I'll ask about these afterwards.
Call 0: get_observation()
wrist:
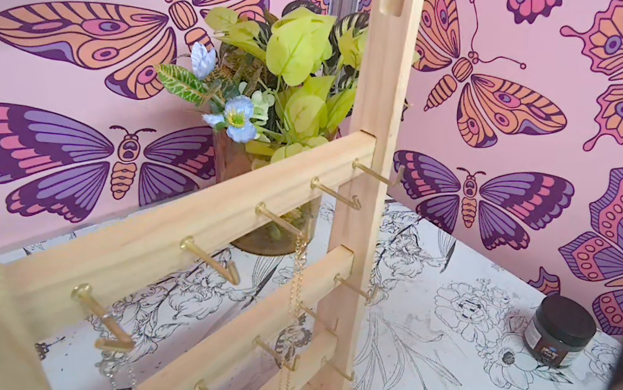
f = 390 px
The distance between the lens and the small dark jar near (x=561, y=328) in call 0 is 43.4 centimetres.
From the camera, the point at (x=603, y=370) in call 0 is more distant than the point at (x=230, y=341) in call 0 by 22.6 centimetres.
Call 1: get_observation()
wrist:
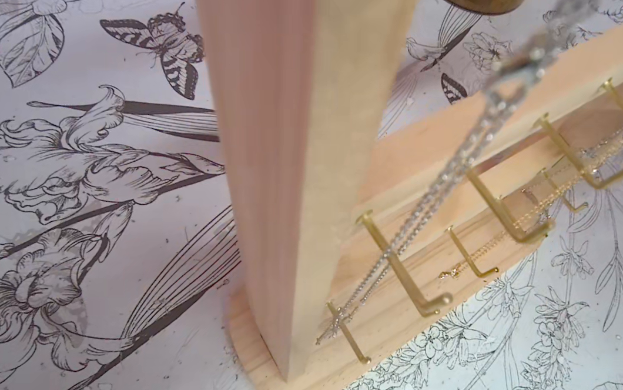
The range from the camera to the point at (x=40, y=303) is 26.4 centimetres.
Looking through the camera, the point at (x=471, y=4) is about 41.7 centimetres away.
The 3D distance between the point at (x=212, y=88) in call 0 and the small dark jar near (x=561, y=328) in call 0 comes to 47.6 centimetres.
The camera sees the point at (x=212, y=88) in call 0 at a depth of 43.4 centimetres.
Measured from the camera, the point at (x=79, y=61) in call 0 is 54.0 centimetres away.
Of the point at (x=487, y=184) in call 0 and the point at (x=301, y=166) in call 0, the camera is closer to the point at (x=301, y=166) in call 0.
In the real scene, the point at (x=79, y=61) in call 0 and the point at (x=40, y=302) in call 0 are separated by 48.1 centimetres, point to point.
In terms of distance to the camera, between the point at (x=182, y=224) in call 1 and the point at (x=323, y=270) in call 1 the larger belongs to the point at (x=182, y=224) in call 1.
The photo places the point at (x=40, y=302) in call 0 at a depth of 13.2 centimetres.
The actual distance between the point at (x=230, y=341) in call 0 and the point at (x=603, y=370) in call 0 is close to 50.9 centimetres.
